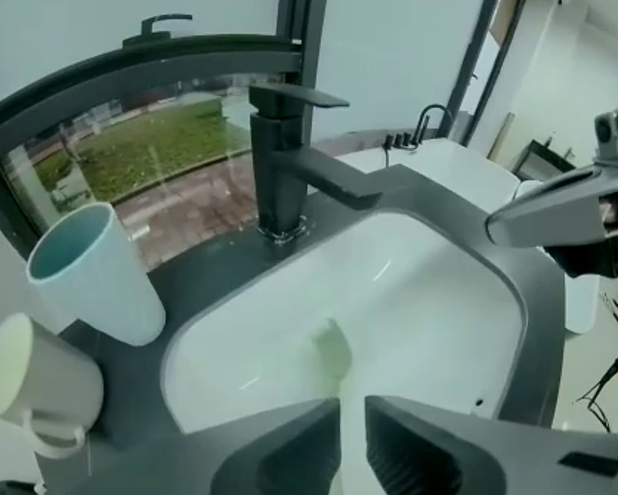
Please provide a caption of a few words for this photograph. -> Gripper above a bathroom washbasin
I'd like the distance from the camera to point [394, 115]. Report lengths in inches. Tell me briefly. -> It's 55.4 inches away.
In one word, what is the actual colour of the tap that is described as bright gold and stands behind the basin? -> Black
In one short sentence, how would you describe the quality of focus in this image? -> The image is somewhat soft, with fine details lacking sharpness.
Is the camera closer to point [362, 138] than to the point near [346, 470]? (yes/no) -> no
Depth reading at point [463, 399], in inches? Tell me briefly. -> Around 7.2 inches.
